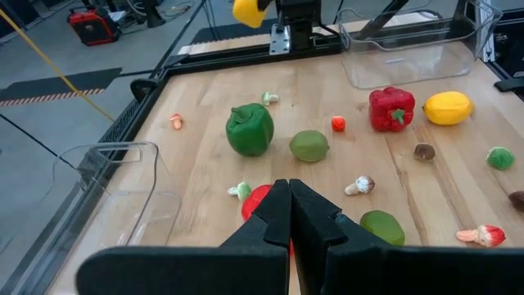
To give the green pepper located at (250, 128) more sideways clearance from the red pepper located at (391, 102), which way should the green pepper located at (250, 128) be slid in the image, right or left?
Answer:
left
If this photo were mirrored horizontally, would the green pepper located at (250, 128) appear to the right or left of the red pepper located at (391, 102)?
Answer:
right
